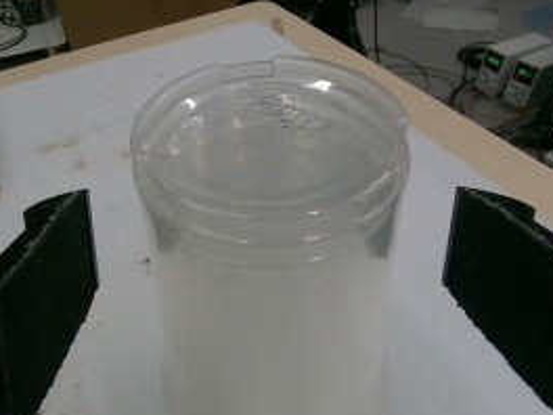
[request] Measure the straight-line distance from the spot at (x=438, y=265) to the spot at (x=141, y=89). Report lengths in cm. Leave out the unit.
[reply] 32.0
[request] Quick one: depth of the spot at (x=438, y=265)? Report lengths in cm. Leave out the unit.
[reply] 29.4
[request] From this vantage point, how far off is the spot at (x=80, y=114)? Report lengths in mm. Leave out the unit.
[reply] 415
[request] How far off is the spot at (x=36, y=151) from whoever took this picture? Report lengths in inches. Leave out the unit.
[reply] 14.7
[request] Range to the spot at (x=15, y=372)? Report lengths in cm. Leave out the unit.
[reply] 6.4
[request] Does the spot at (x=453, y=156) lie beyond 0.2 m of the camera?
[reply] yes
